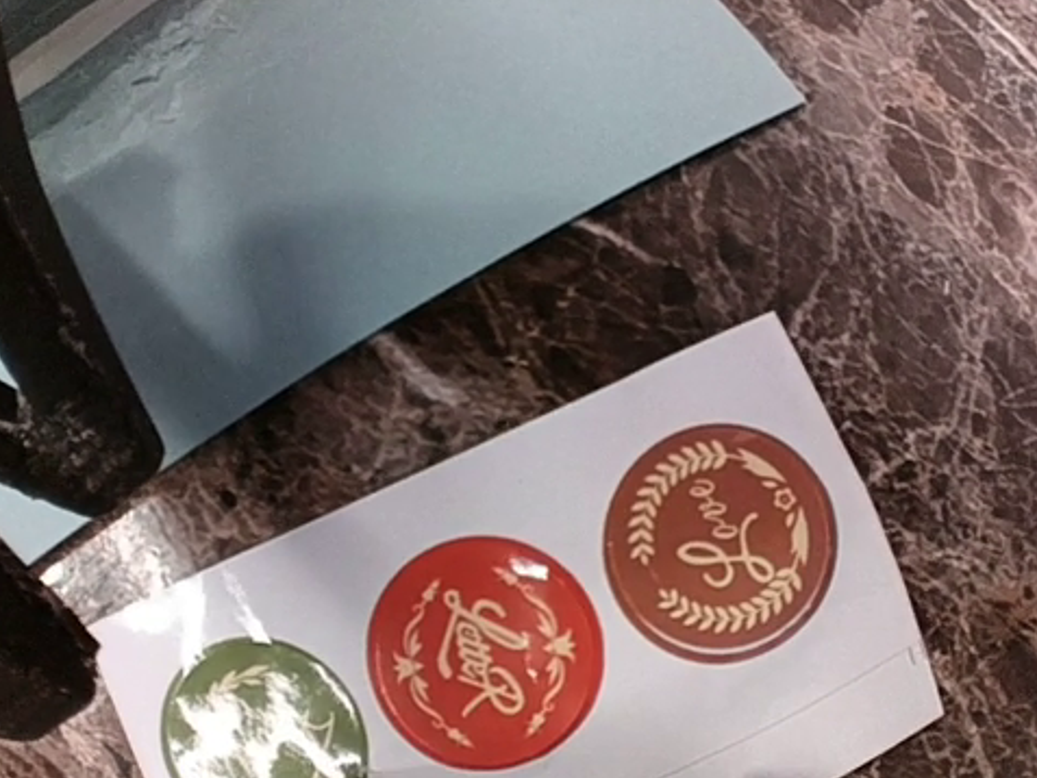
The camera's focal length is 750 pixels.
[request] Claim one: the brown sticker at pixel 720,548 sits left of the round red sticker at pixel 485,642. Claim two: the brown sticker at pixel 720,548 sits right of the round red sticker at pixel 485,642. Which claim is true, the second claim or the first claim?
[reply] the second claim
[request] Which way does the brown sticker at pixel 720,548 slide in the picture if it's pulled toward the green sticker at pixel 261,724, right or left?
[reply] left
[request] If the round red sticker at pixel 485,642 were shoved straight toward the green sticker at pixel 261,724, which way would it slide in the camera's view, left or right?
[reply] left
